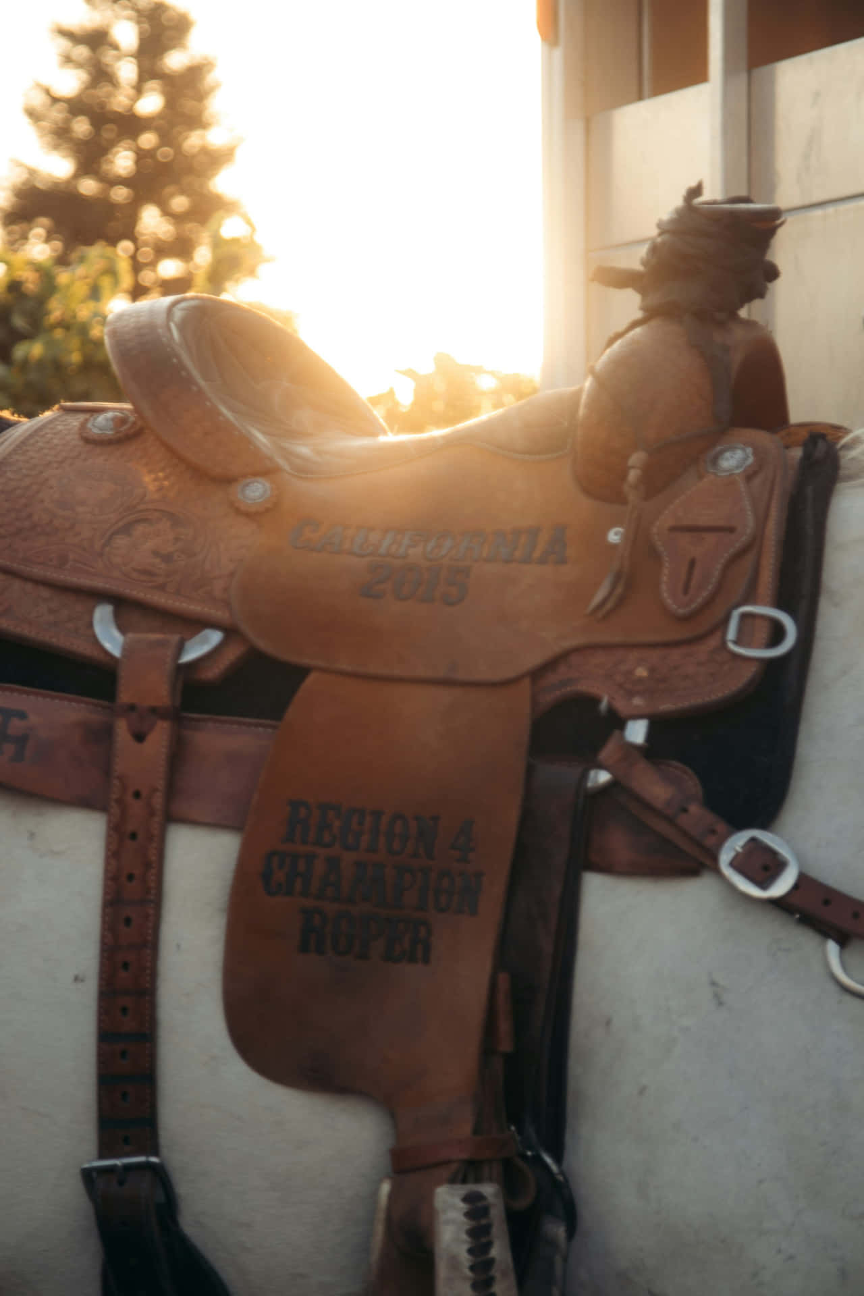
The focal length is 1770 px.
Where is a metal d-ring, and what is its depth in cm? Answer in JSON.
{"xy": [117, 638], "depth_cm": 139.5}
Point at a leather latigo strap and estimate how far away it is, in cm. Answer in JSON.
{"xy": [133, 892], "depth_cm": 132.3}
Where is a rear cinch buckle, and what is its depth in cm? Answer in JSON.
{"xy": [123, 1170], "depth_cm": 130.3}
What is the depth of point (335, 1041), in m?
1.28
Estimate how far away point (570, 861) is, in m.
1.27
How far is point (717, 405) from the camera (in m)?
1.34
